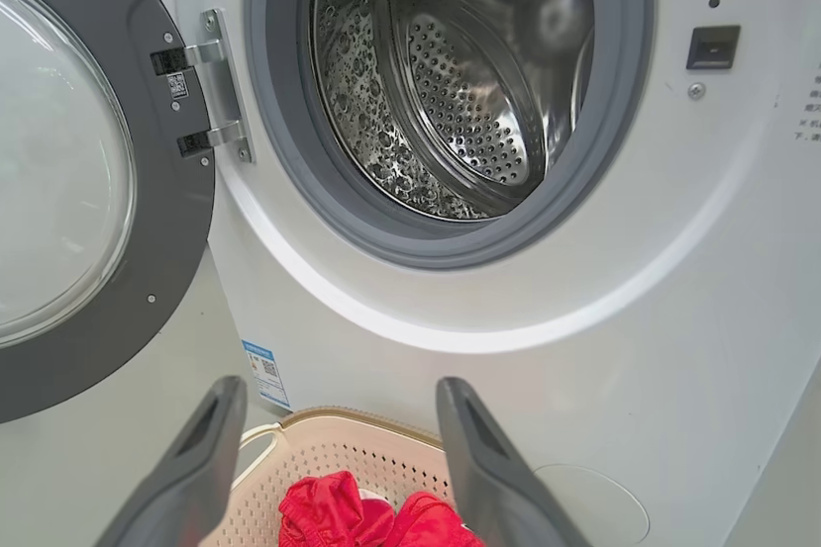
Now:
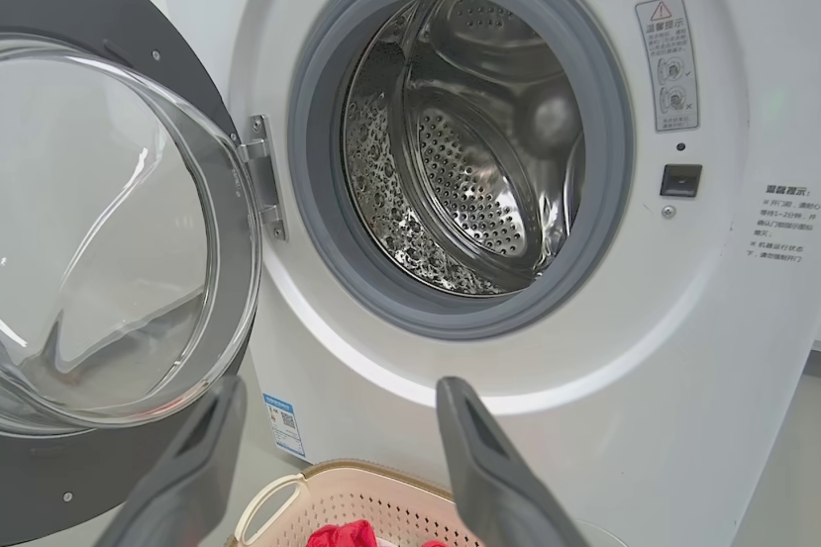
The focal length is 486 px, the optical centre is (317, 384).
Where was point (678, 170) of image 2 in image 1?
[710, 35]
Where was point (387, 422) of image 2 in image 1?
[371, 366]
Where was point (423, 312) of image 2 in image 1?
[410, 239]
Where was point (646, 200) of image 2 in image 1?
[668, 77]
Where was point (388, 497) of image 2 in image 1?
[373, 446]
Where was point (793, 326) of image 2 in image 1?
out of view
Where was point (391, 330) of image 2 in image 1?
[372, 261]
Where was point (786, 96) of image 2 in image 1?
out of view
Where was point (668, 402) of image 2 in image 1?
[687, 330]
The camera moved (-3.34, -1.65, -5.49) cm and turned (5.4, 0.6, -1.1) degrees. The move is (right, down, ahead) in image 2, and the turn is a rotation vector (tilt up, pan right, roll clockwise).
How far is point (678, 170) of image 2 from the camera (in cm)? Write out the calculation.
In image 1: (710, 35)
Lens distortion: too large to triangulate
Depth ~ 33.3 cm
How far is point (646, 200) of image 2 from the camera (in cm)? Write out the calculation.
In image 1: (668, 77)
Lens distortion: too large to triangulate
Depth ~ 35.5 cm
